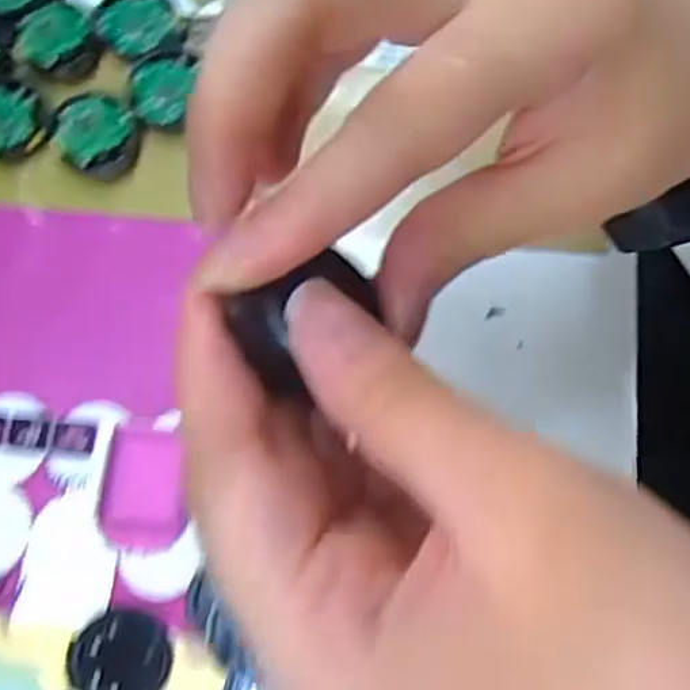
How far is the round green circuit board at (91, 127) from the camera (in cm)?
27.4
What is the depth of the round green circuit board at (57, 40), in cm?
28.4
